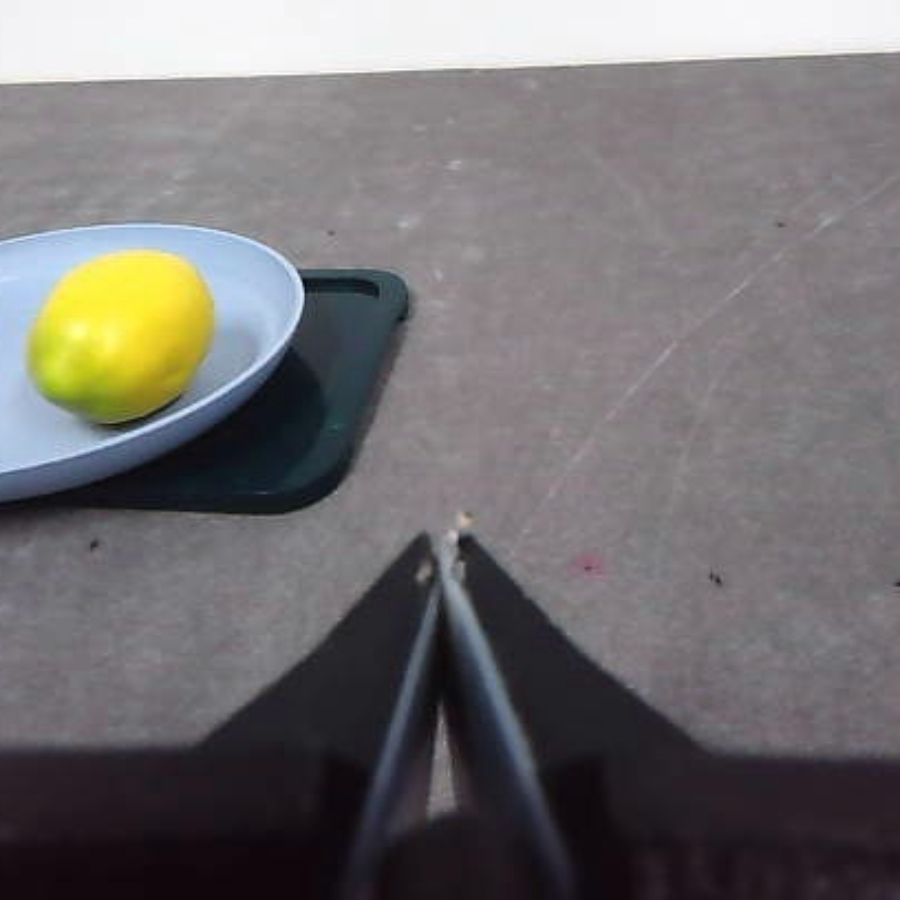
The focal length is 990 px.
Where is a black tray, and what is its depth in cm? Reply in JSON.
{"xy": [276, 457], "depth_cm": 34.7}
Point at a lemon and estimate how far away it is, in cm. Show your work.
Location: (124, 327)
Edges: (81, 416), (163, 252)
Apparent size = sqrt((163 - 81)^2 + (416 - 252)^2) = 183 px
True size ≈ 6.8 cm
Distance = focal length * true size / apparent size = 990 * 6.8 / 183 = 36.8 cm
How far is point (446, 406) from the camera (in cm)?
38.0
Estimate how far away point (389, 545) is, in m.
0.317
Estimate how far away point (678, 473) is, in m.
0.338
